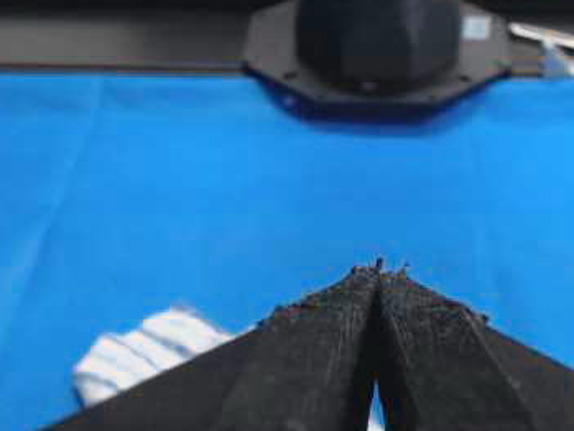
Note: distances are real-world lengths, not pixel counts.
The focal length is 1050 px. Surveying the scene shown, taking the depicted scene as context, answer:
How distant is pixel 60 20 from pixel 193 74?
0.180 metres

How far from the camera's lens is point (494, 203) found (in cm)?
66.9

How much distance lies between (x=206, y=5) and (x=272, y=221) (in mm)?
374

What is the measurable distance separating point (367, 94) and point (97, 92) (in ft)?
0.671

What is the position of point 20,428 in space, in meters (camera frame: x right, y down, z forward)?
(-0.029, 0.023, 0.114)

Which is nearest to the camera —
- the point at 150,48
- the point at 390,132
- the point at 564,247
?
the point at 564,247

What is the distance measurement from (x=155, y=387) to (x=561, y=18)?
0.911 meters

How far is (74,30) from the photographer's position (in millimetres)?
928

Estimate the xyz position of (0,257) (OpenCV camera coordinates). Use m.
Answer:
(-0.170, 0.025, 0.634)

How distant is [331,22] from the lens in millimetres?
771

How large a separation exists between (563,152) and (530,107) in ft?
0.215

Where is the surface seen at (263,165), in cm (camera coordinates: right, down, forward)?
(-1.5, -3.4, 71.6)

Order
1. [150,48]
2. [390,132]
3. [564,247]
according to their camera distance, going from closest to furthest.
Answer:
[564,247]
[390,132]
[150,48]

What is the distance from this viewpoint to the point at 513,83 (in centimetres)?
79.6

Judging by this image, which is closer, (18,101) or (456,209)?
(456,209)

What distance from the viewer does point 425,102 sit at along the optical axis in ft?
2.474

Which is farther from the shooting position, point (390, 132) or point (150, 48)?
point (150, 48)

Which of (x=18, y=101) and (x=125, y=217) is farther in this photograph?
(x=18, y=101)

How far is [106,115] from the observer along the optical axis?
0.778m

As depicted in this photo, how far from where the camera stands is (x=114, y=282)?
609 millimetres

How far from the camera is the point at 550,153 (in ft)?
2.364

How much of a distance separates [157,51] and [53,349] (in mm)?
782

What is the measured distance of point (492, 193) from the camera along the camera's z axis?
678 mm
